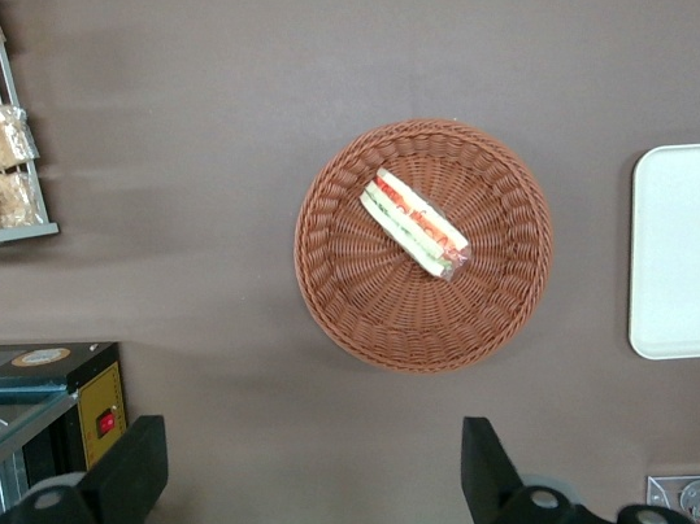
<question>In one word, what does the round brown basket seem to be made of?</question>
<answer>Wicker</answer>
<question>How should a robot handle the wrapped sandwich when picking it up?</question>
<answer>It should grip the sandwich gently so that it doesn't get squashed.</answer>
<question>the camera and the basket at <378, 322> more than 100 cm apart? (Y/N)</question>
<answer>N</answer>
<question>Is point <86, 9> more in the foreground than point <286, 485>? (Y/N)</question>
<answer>Y</answer>
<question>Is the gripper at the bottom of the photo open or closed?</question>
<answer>The gripper is open.</answer>
